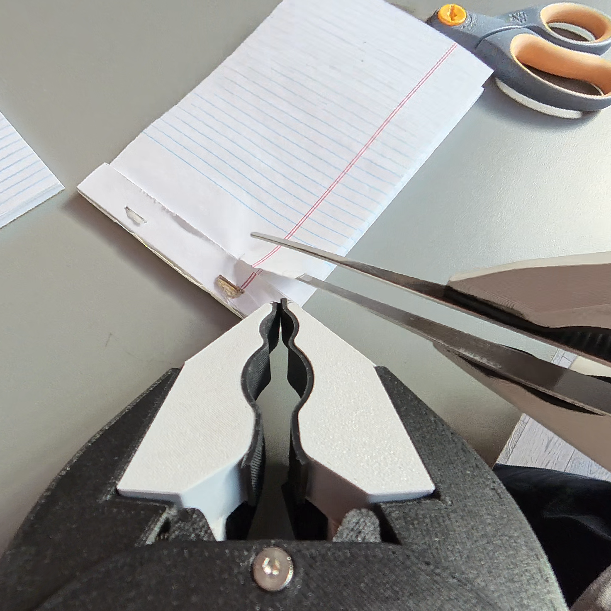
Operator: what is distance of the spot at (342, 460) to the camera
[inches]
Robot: around 2.7 in
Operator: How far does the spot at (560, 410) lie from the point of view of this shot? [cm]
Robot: around 9.8 cm
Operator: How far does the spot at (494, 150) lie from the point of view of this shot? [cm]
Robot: around 20.9 cm
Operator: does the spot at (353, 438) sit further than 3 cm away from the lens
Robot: yes
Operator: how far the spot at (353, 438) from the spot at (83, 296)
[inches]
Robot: around 5.7 in
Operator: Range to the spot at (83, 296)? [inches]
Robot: around 6.0 in
